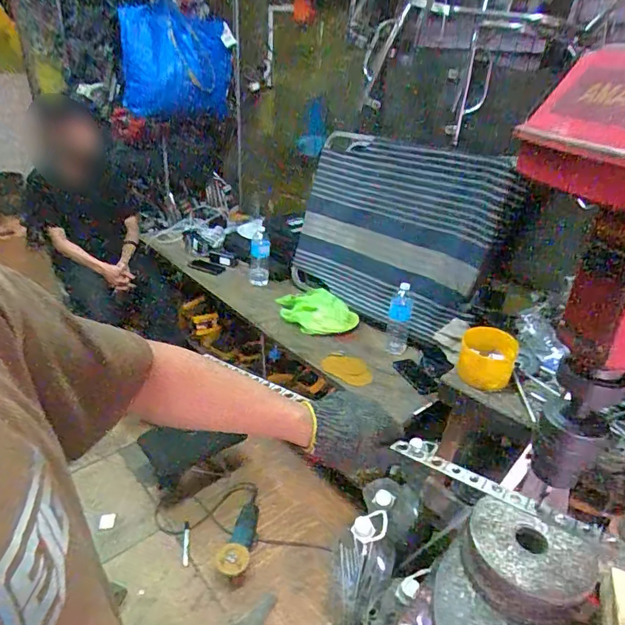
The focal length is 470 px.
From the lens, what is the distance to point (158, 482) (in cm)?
158.0

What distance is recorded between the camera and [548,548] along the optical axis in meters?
0.49

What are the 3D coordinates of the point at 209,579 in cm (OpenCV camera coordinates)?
(-30.2, 78.1, 136.5)

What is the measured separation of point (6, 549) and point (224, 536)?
1435 mm

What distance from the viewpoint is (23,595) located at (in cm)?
20.3

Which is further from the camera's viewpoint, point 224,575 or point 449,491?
point 224,575

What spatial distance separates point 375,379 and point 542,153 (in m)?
1.32

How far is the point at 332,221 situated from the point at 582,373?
1.43m

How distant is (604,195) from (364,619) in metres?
1.14

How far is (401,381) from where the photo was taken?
1.55 m

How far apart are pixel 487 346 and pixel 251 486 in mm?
1052

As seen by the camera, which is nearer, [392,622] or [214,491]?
[392,622]

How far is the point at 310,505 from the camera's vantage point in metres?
1.61

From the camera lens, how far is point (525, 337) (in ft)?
3.65

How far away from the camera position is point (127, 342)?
0.44 m

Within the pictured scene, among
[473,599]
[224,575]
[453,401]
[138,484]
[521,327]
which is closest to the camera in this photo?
[473,599]

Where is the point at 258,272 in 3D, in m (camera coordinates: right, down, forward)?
(-0.215, -0.162, 1.876)

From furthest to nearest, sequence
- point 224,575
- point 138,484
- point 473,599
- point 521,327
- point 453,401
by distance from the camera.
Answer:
point 138,484 > point 224,575 > point 521,327 > point 453,401 > point 473,599

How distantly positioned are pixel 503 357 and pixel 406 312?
0.67 m

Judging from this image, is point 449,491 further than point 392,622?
Yes

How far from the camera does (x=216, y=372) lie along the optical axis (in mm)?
513

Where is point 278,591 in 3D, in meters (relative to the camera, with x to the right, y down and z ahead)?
(-0.096, 0.801, 1.340)

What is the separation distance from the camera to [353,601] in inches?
46.10
